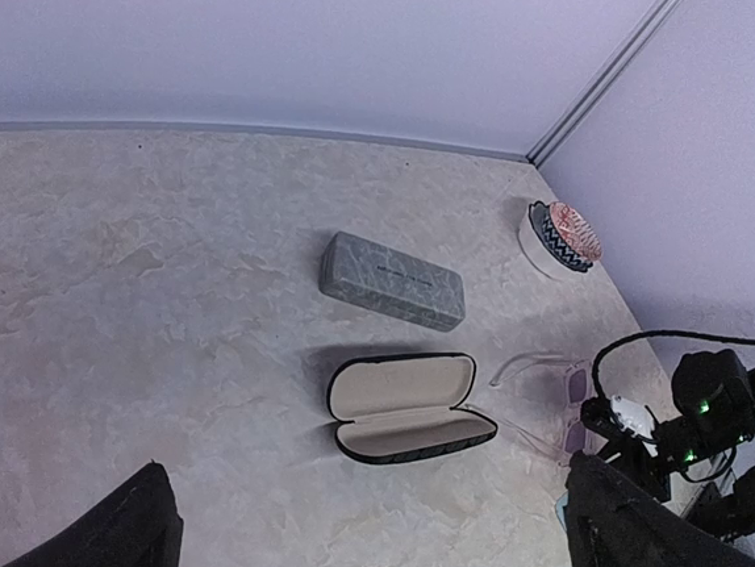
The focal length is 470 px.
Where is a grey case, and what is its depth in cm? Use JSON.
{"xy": [368, 274], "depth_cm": 47.2}
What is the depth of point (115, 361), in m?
0.34
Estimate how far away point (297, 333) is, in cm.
43.4
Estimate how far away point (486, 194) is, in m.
0.75
